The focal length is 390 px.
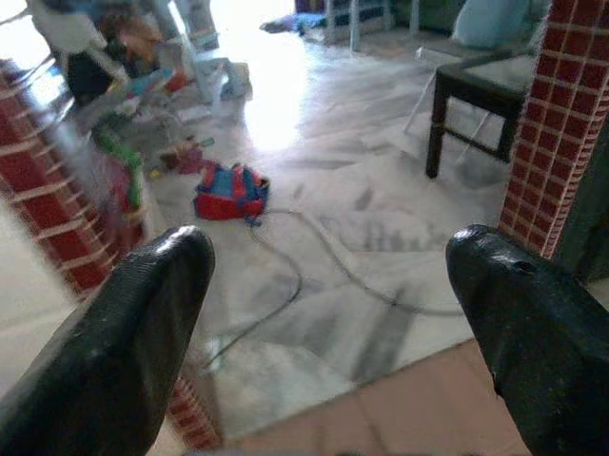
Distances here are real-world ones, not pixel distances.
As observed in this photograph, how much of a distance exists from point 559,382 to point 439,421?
0.898 metres

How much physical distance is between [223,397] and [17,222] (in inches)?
25.09

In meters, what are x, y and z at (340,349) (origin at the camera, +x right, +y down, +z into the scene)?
(0.083, 0.302, 0.978)

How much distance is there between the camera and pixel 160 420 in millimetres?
73

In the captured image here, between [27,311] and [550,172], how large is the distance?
98.9 cm

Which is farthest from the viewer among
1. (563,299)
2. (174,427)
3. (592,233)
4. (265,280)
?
(265,280)

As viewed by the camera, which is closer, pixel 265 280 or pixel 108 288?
pixel 108 288

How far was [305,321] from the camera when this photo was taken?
3.447 feet

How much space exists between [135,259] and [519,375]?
2.97 inches

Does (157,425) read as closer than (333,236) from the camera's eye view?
Yes

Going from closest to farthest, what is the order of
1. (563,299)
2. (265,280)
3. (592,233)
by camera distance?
(563,299) → (592,233) → (265,280)

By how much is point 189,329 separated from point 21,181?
1.403 feet

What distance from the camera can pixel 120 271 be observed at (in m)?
0.072

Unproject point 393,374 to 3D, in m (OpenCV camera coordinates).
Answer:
(0.204, 0.344, 0.918)

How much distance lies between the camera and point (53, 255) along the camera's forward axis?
18.37 inches

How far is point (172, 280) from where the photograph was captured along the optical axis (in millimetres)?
74

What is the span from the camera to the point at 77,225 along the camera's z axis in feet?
1.500

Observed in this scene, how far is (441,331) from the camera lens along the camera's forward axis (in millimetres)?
987

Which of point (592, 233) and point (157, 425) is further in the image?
point (592, 233)

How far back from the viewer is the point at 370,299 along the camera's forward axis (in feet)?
3.563

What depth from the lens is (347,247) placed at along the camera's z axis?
1258mm

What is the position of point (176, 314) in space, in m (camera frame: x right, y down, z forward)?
(-0.026, 0.017, 0.077)

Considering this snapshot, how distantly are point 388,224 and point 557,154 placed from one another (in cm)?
58.0
